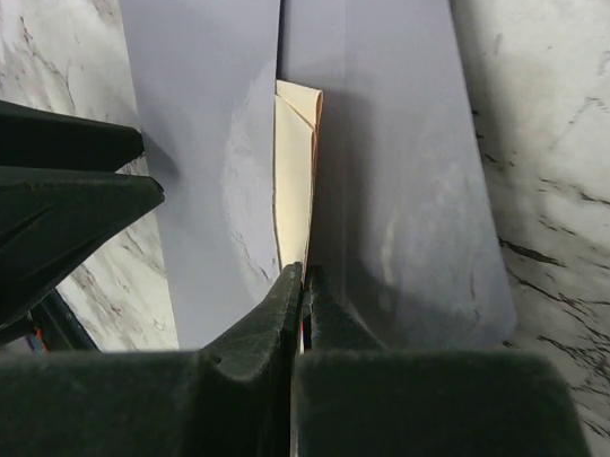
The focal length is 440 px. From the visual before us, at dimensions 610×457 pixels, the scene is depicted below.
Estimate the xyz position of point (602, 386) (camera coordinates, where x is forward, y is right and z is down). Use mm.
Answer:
(104, 72, 38)

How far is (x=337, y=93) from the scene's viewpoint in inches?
4.96

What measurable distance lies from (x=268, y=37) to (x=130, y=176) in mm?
78

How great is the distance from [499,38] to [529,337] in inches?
2.94

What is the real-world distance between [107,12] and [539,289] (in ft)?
0.661

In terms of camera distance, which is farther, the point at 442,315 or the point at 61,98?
the point at 61,98

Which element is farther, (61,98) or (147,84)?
(61,98)

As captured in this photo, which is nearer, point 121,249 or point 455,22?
point 455,22

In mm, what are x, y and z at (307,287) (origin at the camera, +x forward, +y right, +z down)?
(123, 1, 16)

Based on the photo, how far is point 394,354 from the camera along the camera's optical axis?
34 mm

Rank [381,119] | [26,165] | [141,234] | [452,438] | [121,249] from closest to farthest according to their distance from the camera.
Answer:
[452,438], [381,119], [26,165], [141,234], [121,249]

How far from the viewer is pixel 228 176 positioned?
172mm

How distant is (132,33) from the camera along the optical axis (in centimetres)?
18.6

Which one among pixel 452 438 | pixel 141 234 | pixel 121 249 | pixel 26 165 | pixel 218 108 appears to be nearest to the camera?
pixel 452 438

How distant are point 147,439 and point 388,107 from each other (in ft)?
0.335

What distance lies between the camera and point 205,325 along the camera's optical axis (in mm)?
226

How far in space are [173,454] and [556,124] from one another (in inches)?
3.76

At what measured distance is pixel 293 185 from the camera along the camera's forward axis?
5.72 inches

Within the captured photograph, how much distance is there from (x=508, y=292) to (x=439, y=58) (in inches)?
2.41

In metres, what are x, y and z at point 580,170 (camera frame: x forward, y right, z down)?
(0.092, 0.060, -0.012)

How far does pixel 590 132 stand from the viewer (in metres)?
0.089

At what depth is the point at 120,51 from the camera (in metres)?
0.197

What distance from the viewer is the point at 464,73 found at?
0.102 metres
